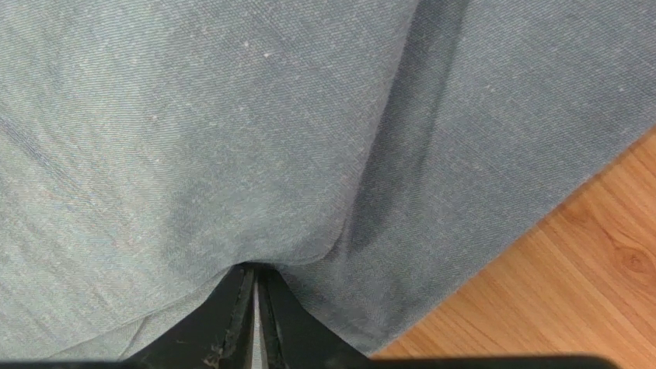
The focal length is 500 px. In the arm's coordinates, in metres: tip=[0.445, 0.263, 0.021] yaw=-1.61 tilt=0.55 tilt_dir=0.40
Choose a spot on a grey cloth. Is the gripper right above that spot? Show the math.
Grey cloth: at (88, 120)
Where the gripper would land: (257, 276)
Gap right in the image: about -0.049 m
Gap up in the image: about 0.045 m
Image right, in the arm's axes = (cos(yaw), sin(yaw)) = (cos(-1.61), sin(-1.61)) = (-0.039, -0.999)
Image up, in the arm's axes = (-sin(yaw), cos(yaw)) = (0.999, -0.039)
Move = gap right * image right + gap up * image up = -0.049 * (-0.039, -0.999) + 0.045 * (0.999, -0.039) = (0.047, 0.047) m
New position = tip + move = (0.445, 0.263) + (0.047, 0.047) = (0.492, 0.310) m
Length of the move = sqrt(0.047^2 + 0.047^2) = 0.066 m
Lined up (within 0.02 m)? 0.066 >= 0.02, so no
